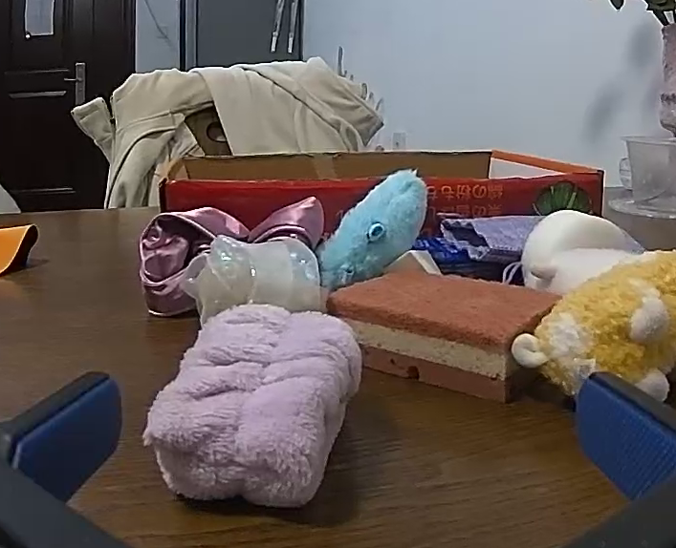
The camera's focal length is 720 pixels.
The point at 619,365 or the point at 119,373, which one's closer? Answer in a sentence.
The nearer one is the point at 619,365.
How far apart, point to point, are the point at 109,39 and the point at 119,373? Answer in a sentence.
It's about 4.74 m.
Please report the distance between the lens and the point at 109,39. Answer in a sentence.
It's about 4.52 m away.
How distant is the point at 381,298 from the point at 399,53? Answer in a sentence.
That's roughly 1.93 m.
Say the depth of the point at 399,53. Answer in a sentence.
The point at 399,53 sits about 2.13 m away.
From the camera's point of view, is the point at 2,115 more than 9 m away?
No.
Pick the farther one: the point at 211,45 or the point at 381,298. Answer in a sentence.
The point at 211,45 is the more distant one.
